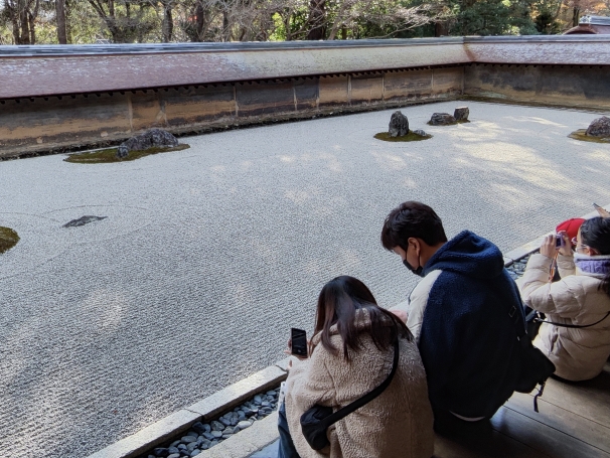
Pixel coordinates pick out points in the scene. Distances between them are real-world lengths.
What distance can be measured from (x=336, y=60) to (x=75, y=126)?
630cm

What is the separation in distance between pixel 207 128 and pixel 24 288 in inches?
284

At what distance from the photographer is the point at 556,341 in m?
2.38

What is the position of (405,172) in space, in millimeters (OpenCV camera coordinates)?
(1325, -792, 7545)

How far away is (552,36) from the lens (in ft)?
46.5

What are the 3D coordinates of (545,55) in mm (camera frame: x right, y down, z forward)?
(5818, -4326, 13958)

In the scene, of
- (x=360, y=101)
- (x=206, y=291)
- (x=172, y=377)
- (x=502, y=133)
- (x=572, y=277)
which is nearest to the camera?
(x=572, y=277)

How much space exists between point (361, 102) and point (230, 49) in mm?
3831

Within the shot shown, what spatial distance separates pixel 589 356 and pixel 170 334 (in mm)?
2218

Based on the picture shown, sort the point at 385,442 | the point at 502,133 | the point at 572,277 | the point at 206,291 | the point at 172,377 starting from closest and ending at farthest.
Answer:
the point at 385,442
the point at 572,277
the point at 172,377
the point at 206,291
the point at 502,133

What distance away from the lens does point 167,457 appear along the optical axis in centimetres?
240

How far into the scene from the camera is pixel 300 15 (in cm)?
1650

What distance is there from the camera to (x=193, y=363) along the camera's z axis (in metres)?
3.05

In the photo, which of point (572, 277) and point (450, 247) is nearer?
point (450, 247)

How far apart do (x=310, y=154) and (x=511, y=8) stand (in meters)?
13.6

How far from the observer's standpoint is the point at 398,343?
1539 millimetres

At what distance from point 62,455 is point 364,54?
40.2ft

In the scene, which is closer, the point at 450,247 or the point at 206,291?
the point at 450,247

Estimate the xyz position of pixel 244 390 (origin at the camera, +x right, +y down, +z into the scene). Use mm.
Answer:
(-332, 837, 2809)

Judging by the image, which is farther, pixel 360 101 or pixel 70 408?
pixel 360 101

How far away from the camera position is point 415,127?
1116 cm

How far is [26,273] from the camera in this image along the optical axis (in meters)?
4.12

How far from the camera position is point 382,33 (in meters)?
17.7
